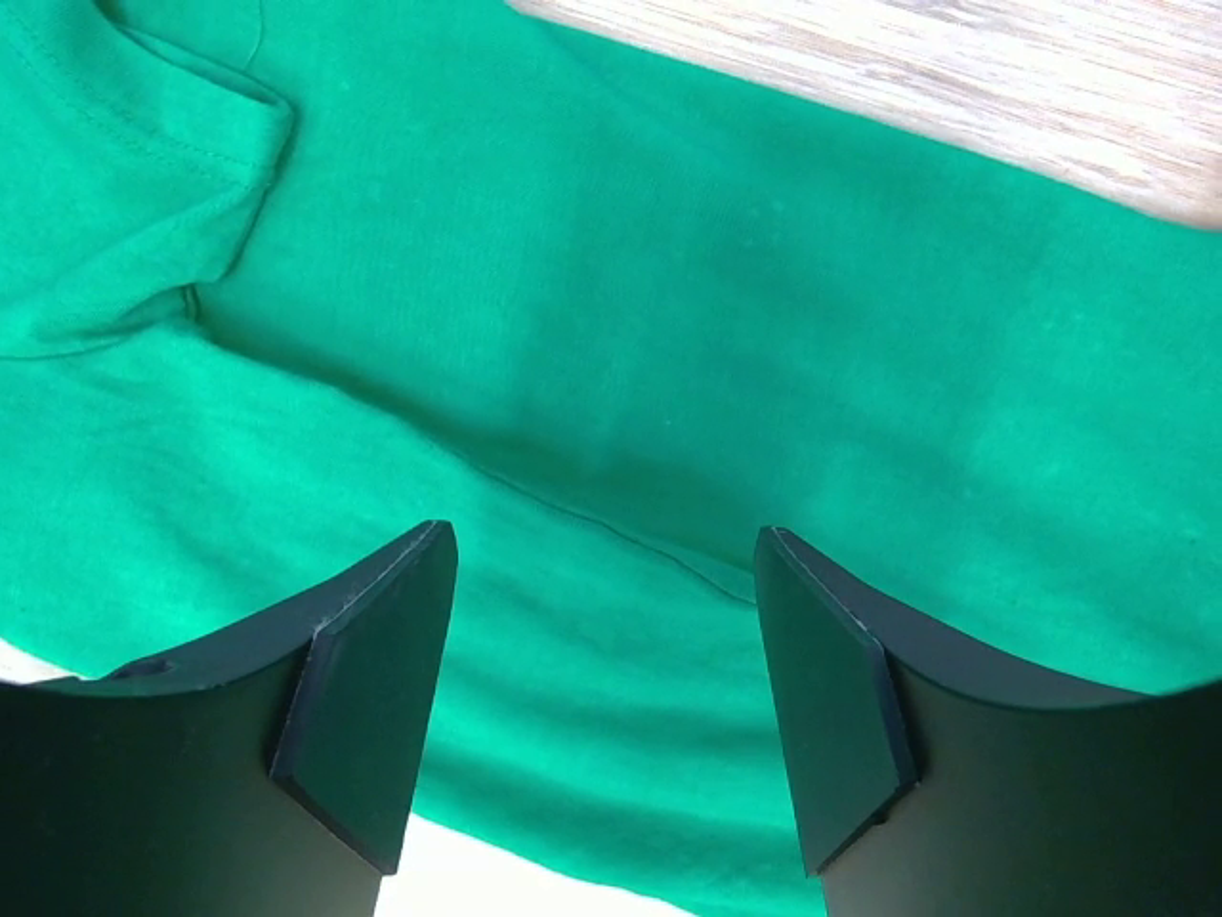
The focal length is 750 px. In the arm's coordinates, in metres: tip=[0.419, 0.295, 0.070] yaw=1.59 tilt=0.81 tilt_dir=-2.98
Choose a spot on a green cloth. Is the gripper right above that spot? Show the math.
Green cloth: at (358, 272)
Going straight down, the gripper lands at: (629, 513)
Gap right in the picture: about -0.073 m
Gap up in the picture: about 0.062 m
Picture right, in the arm's axes = (cos(yaw), sin(yaw)) = (cos(1.59), sin(1.59)) = (-0.019, 1.000)
Picture up, in the arm's axes = (-sin(yaw), cos(yaw)) = (-1.000, -0.019)
Move = gap right * picture right + gap up * picture up = -0.073 * (-0.019, 1.000) + 0.062 * (-1.000, -0.019) = (-0.061, -0.074) m
Goal = tip + move = (0.419, 0.295) + (-0.061, -0.074) = (0.358, 0.221) m
Length of the move = sqrt((-0.061)^2 + (-0.074)^2) = 0.096 m
Lined up (within 0.02 m)? 0.096 >= 0.02, so no
